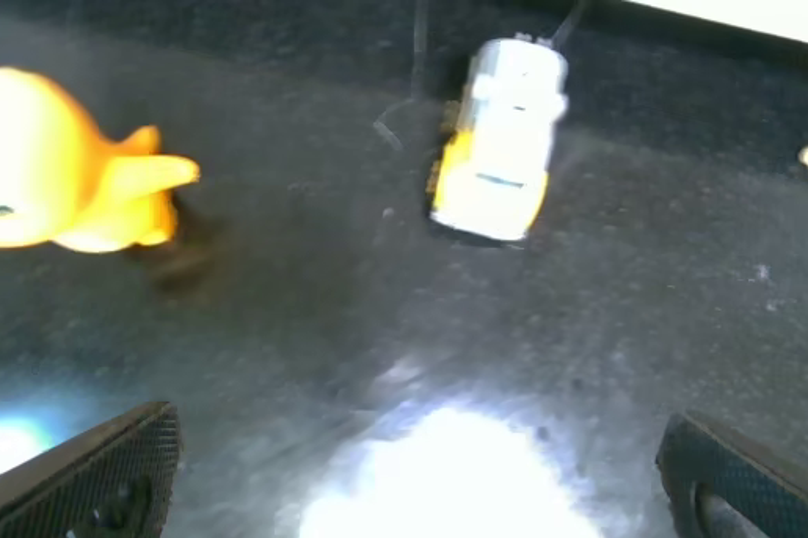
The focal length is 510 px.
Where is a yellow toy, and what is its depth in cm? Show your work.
Location: (18, 179)
Edge pixels: (43, 241), (51, 81)
Size in pixels = √((51 − 43)² + (241 − 81)²) = 160 px
True size ≈ 6.4 cm
Distance from the camera = focal length × true size ÷ size in pixels = 510 × 6.4 ÷ 160 = 20.4 cm
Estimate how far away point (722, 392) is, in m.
0.33
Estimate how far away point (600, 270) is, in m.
0.34
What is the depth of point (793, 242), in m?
0.36
